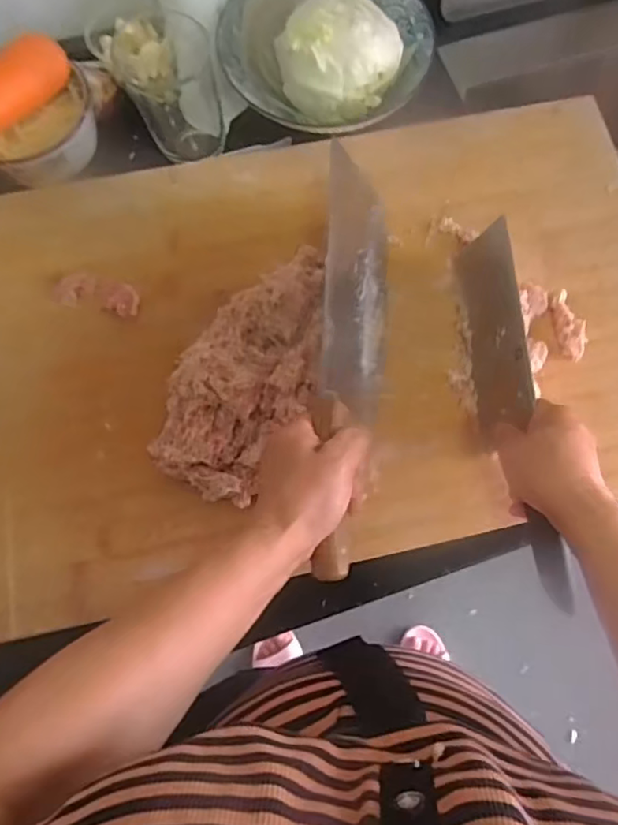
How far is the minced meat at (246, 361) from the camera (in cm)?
50.1
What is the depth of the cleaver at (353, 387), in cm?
46.2
